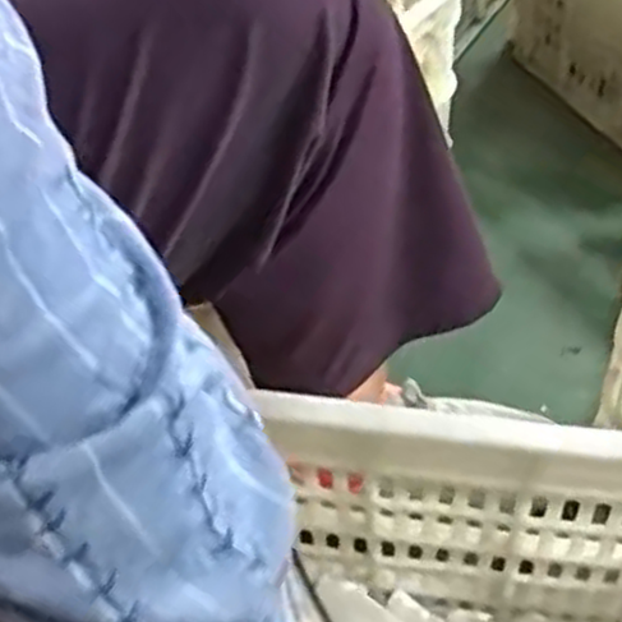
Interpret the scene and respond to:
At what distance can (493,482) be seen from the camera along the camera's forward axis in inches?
18.65

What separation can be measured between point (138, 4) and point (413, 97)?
0.156 meters

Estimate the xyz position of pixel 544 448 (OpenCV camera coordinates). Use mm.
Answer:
(115, 67, 450)

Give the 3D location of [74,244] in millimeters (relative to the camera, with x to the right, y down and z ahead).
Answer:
(-69, -20, 286)

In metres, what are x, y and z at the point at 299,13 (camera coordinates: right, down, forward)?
(-0.005, -0.122, 0.374)

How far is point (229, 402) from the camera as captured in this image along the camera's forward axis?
36.8 centimetres

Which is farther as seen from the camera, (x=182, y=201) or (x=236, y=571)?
(x=182, y=201)

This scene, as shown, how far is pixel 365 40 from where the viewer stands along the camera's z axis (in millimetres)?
406

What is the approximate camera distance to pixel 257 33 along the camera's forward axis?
1.212 feet

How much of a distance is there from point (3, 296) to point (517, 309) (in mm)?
676

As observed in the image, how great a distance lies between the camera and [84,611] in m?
0.322

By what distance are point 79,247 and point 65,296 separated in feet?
0.053

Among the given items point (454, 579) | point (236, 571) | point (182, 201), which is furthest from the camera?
point (454, 579)

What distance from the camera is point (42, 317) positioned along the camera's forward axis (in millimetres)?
275

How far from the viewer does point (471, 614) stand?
590 millimetres

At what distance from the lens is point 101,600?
32.4 cm

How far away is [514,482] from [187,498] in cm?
20.2

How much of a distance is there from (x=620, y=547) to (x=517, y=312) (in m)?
0.377

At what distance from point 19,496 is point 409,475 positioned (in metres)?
0.237

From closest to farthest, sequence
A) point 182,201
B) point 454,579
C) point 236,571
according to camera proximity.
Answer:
point 236,571, point 182,201, point 454,579

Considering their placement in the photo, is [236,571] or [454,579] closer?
[236,571]

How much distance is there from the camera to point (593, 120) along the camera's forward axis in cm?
97.4
